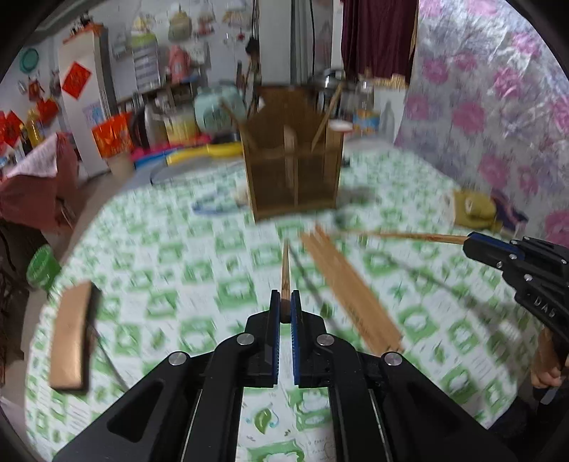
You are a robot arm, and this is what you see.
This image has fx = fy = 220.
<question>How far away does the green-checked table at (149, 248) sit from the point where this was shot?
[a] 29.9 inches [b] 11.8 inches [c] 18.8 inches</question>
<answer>b</answer>
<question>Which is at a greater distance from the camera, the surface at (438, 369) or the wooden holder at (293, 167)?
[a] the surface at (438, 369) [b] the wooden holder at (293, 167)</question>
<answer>b</answer>
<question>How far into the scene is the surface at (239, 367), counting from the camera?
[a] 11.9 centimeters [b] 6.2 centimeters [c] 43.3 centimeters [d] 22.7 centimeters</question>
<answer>b</answer>
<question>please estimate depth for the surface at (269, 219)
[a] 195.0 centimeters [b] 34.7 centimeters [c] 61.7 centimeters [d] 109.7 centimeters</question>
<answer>b</answer>
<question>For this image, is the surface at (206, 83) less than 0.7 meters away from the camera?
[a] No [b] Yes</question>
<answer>a</answer>
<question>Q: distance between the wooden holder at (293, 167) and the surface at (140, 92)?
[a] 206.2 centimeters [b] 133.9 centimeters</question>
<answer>a</answer>
